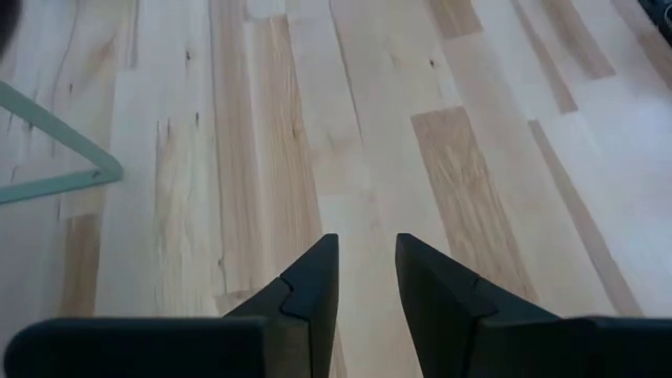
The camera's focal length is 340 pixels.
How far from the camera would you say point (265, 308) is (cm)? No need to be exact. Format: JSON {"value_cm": 6}
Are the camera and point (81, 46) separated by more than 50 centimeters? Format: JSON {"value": false}
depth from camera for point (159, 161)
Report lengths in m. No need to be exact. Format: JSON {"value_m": 0.29}
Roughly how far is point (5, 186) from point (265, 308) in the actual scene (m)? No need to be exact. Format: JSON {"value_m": 0.36}
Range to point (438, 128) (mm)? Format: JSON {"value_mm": 276}
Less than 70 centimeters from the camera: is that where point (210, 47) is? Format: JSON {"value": true}
